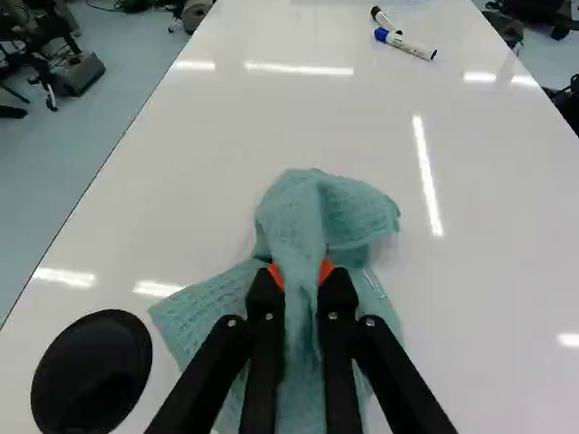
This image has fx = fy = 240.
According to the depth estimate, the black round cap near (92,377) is 159 millimetres from the camera.
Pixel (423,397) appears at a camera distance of 86 millimetres.
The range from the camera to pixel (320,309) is 123 millimetres.
